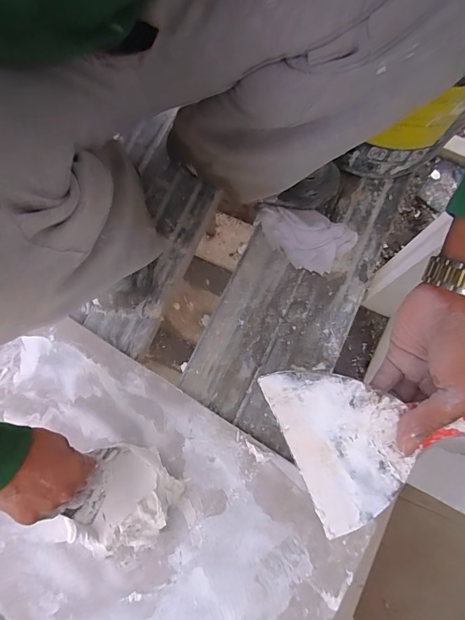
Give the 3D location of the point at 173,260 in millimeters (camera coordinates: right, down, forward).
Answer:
(-96, -81, 629)

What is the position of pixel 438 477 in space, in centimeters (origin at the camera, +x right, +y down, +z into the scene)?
(35.7, 29.0, 66.6)

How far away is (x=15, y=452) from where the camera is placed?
0.387 metres

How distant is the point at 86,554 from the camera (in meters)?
0.511

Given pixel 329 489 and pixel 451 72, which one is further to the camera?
pixel 329 489

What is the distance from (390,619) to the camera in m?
1.759

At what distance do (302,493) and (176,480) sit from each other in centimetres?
17.5

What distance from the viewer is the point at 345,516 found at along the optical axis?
318mm

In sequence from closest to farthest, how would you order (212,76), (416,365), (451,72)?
(451,72)
(416,365)
(212,76)

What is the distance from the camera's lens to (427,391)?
1.047 ft

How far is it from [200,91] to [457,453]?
69.7 cm

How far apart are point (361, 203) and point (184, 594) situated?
64.4 centimetres

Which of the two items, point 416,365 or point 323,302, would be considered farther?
point 323,302

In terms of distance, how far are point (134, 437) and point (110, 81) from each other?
1.448 ft

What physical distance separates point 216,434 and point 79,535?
21.3 centimetres

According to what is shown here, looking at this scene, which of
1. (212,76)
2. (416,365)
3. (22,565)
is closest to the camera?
(416,365)

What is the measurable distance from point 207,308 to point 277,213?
7.437ft

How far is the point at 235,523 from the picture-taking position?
52.1 centimetres

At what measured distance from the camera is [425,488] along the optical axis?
26.69 inches

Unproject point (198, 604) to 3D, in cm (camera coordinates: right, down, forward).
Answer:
(-4.4, 38.0, 49.7)

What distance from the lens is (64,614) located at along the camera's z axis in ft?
1.611

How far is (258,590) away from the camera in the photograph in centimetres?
50.2
